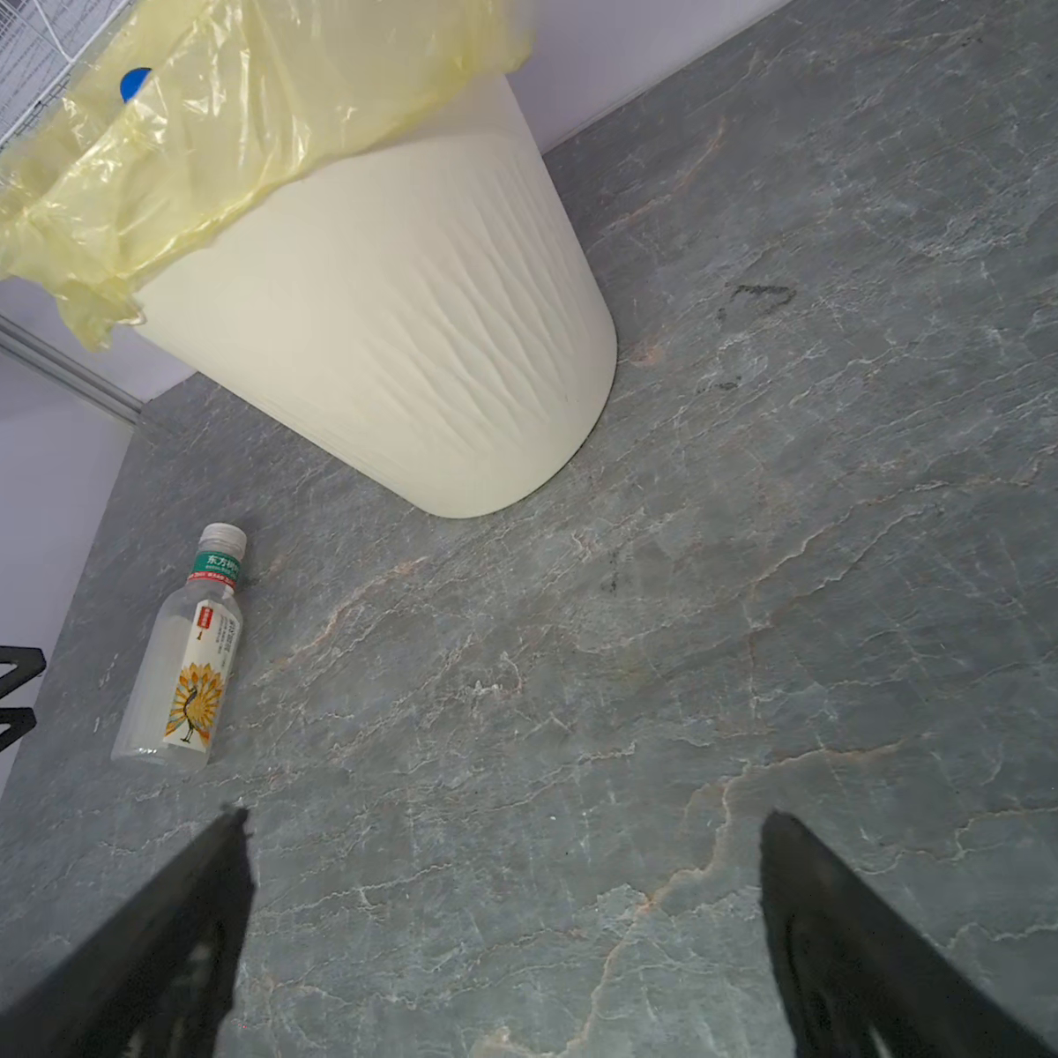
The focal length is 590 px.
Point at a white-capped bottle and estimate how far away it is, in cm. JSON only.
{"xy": [173, 711], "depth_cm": 46.8}
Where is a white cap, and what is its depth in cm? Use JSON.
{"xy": [220, 538], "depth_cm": 56.6}
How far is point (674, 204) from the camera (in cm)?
48.1
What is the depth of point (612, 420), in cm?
42.2
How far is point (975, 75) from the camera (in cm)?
38.3
